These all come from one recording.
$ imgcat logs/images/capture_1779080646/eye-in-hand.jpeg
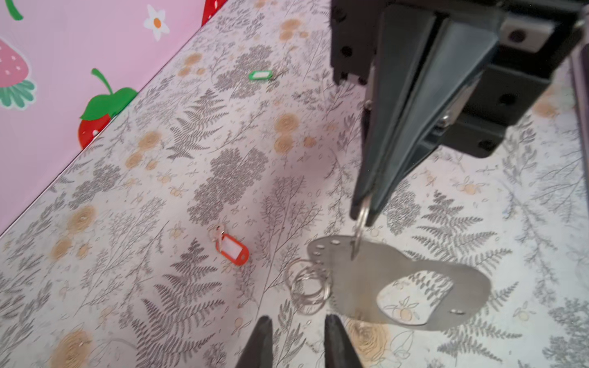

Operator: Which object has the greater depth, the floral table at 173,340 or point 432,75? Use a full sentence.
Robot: Of the floral table at 173,340 and point 432,75, the one with the larger depth is the floral table at 173,340.
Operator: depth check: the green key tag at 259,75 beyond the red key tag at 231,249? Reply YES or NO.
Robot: YES.
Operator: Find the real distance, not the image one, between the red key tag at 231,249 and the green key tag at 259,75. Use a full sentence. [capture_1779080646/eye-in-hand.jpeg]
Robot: The direct distance between the red key tag at 231,249 and the green key tag at 259,75 works out to 313 millimeters.
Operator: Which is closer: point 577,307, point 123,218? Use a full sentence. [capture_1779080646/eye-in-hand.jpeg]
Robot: Of point 577,307 and point 123,218, the shallower in depth is point 577,307.
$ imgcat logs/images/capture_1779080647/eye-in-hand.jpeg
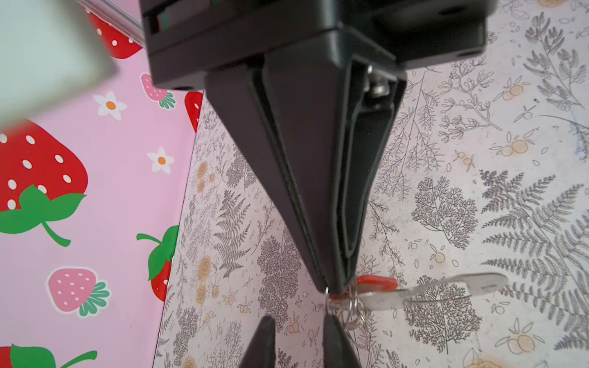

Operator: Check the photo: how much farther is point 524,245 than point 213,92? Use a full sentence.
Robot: Seen from the camera, point 524,245 lies further off than point 213,92 by about 150 millimeters.
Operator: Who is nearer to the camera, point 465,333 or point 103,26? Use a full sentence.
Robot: Between point 465,333 and point 103,26, the one more in the foreground is point 465,333.
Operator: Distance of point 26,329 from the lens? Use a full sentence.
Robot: Point 26,329 sits 433 millimeters from the camera.
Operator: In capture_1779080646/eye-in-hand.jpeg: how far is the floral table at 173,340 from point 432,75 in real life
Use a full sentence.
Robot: The straight-line distance between point 432,75 and the floral table at 173,340 is 325 millimeters.
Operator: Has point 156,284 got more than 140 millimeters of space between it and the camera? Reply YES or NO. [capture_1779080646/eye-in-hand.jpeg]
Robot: YES.
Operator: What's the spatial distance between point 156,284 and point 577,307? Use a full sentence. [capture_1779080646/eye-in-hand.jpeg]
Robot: distance from point 156,284 to point 577,307 is roughly 424 millimeters
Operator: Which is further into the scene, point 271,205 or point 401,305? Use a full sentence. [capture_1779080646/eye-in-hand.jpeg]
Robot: Depth comparison of point 271,205 and point 401,305: the farther is point 271,205.
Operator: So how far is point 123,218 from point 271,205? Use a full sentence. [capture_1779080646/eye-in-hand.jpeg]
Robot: Between point 123,218 and point 271,205, the distance is 217 millimeters.
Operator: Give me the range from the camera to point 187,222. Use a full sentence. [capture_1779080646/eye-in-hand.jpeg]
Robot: Measured from the camera, point 187,222 is 370 millimeters away.
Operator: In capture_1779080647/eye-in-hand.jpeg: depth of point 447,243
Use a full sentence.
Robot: Measured from the camera, point 447,243 is 267 millimeters away.
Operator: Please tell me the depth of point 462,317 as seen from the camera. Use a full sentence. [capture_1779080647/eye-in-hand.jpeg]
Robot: The range from the camera to point 462,317 is 243 millimeters.
